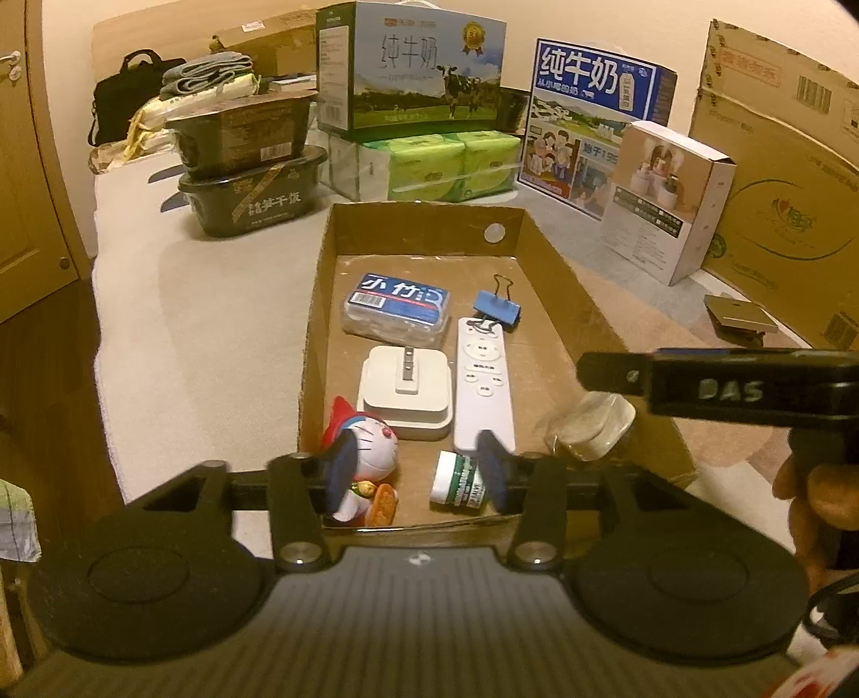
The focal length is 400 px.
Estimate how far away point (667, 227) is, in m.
0.43
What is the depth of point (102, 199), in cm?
62.2
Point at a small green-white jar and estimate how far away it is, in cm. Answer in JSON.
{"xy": [459, 480], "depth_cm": 21.3}
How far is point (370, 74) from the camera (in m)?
0.43
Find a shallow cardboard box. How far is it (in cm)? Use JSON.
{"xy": [569, 300], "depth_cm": 33.5}
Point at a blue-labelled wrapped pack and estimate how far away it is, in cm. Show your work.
Position in the image: (397, 308)
Edges: (345, 300), (448, 321)
Apparent span = sqrt((448 - 345)^2 + (321 - 300)^2) = 105 px
Physical span ≈ 8.5 cm
Distance = focal length * physical span / apparent span = 400 * 8.5 / 105 = 32.4 cm
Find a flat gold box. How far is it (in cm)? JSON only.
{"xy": [737, 317], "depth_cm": 36.2}
